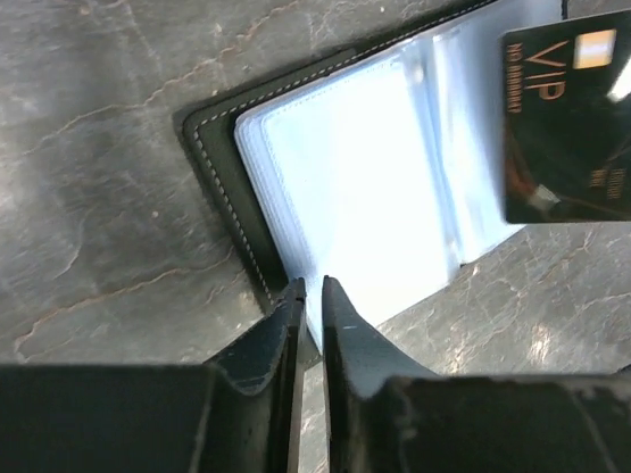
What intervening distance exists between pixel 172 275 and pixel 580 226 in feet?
0.691

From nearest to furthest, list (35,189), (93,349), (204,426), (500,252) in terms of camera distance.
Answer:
1. (204,426)
2. (35,189)
3. (93,349)
4. (500,252)

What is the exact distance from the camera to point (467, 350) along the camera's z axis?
224 millimetres

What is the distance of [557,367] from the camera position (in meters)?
0.273

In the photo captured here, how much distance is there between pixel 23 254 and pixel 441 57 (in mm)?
142

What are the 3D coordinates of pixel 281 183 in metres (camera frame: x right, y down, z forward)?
(-0.010, -0.016, 0.135)

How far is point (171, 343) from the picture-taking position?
146 millimetres

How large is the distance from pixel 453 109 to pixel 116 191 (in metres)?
0.115

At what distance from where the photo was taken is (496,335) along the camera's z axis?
0.758ft

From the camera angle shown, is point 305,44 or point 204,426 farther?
point 305,44

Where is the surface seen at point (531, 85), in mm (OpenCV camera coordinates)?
(74, -52, 150)

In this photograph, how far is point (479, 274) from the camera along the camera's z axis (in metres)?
0.208

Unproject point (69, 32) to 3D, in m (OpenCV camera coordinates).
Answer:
(-0.060, -0.050, 0.107)

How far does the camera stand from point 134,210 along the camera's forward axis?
128 mm

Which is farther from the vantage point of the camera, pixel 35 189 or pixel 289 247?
pixel 289 247

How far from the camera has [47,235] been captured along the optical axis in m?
0.119

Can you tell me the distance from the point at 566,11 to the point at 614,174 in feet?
0.233

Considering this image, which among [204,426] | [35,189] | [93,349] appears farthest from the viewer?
[93,349]

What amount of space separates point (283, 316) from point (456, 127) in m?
0.098

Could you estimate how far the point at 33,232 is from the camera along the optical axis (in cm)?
11.7

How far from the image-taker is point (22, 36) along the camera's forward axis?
0.338 ft

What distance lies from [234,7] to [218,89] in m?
0.022

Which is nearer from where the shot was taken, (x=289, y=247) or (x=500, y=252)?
(x=289, y=247)
